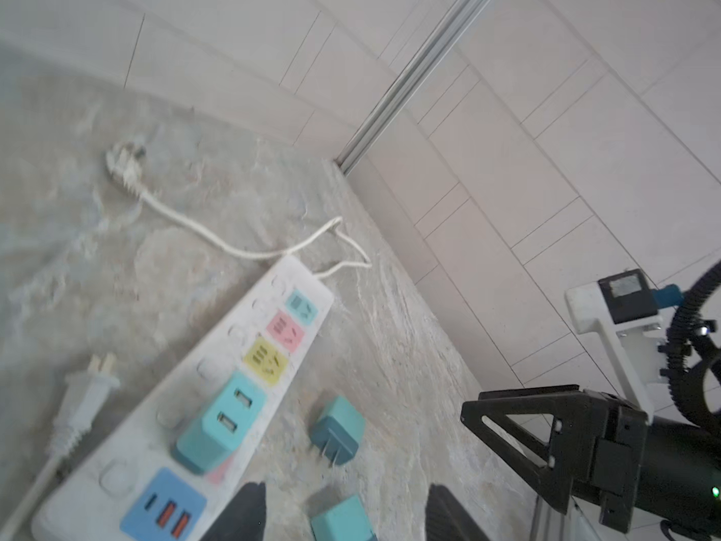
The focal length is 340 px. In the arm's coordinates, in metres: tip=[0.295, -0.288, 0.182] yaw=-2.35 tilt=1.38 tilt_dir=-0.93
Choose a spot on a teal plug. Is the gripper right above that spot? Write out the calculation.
Teal plug: pixel (212, 438)
Spot straight below the gripper: below the image
Gap right in the image ~ -0.012 m
Gap up in the image ~ 0.055 m
Image right, in the arm's axes = (cos(yaw), sin(yaw)) = (cos(-2.35), sin(-2.35)) = (-0.703, -0.711)
Image up, in the arm's axes = (-sin(yaw), cos(yaw)) = (0.711, -0.703)
Move = gap right * image right + gap up * image up = -0.012 * (-0.703, -0.711) + 0.055 * (0.711, -0.703) = (0.048, -0.030) m
Target = tip + move = (0.295, -0.288) + (0.048, -0.030) = (0.343, -0.318) m
Length of the move = sqrt(0.048**2 + (-0.030)**2) = 0.057 m
Lined up (within 0.02 m)? 0.057 >= 0.02, so no
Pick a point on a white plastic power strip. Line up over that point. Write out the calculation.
White plastic power strip: pixel (267, 331)
Spot straight below the gripper: below the image
Gap right in the image ~ 0.019 m
Gap up in the image ~ 0.176 m
Image right, in the arm's axes = (cos(yaw), sin(yaw)) = (cos(-2.35), sin(-2.35)) = (-0.703, -0.711)
Image up, in the arm's axes = (-sin(yaw), cos(yaw)) = (0.711, -0.703)
Move = gap right * image right + gap up * image up = 0.019 * (-0.703, -0.711) + 0.176 * (0.711, -0.703) = (0.112, -0.137) m
Target = tip + move = (0.295, -0.288) + (0.112, -0.137) = (0.407, -0.425) m
Length of the move = sqrt(0.112**2 + (-0.137)**2) = 0.177 m
Lined up before the move (within 0.02 m)? 0.177 >= 0.02, so no
